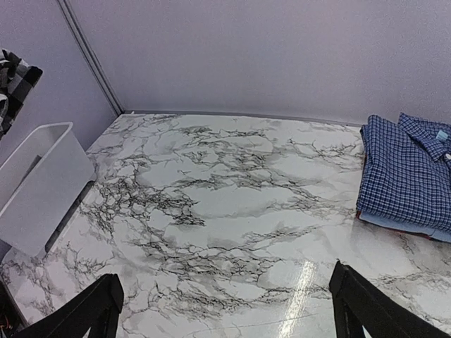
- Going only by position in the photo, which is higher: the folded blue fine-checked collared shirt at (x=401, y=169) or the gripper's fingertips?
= the folded blue fine-checked collared shirt at (x=401, y=169)
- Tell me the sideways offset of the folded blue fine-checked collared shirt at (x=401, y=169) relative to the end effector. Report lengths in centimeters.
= right by 26.3
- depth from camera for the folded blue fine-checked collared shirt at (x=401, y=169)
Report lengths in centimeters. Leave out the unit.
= 28.4
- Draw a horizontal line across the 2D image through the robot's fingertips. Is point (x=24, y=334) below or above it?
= below
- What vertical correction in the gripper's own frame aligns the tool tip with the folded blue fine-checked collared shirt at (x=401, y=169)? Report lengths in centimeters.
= down by 3.9
